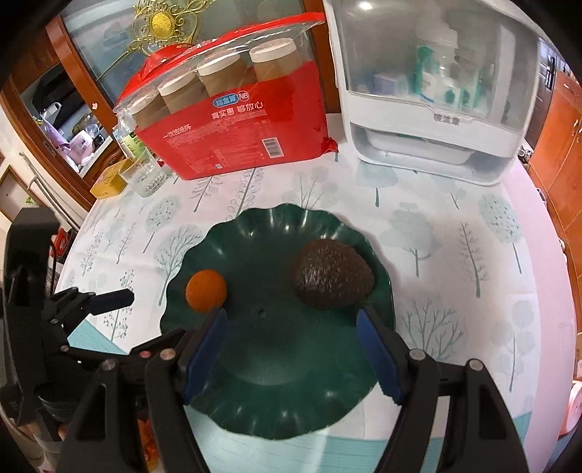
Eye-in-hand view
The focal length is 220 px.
[INFO] the dark bumpy avocado physical width: 6.5 centimetres
[INFO] farther of the orange near (207,286) and the dark bumpy avocado: the orange
